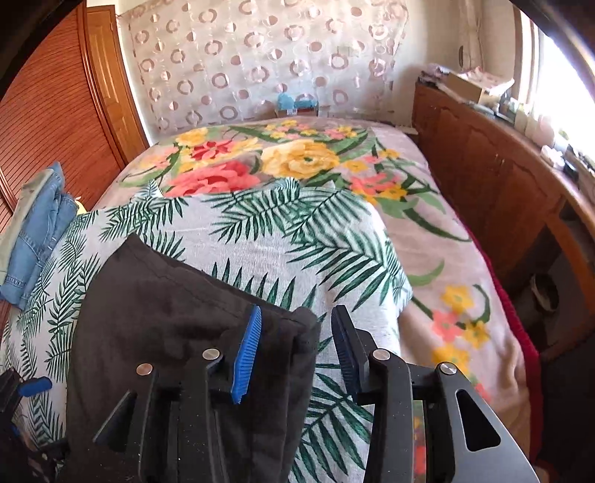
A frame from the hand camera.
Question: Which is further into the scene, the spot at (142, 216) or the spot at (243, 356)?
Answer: The spot at (142, 216)

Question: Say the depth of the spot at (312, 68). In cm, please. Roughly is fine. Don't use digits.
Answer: One hundred thirty-seven centimetres

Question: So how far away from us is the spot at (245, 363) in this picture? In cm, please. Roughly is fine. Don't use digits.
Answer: Eight centimetres

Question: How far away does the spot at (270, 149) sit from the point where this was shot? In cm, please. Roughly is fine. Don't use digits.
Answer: Eighty-two centimetres

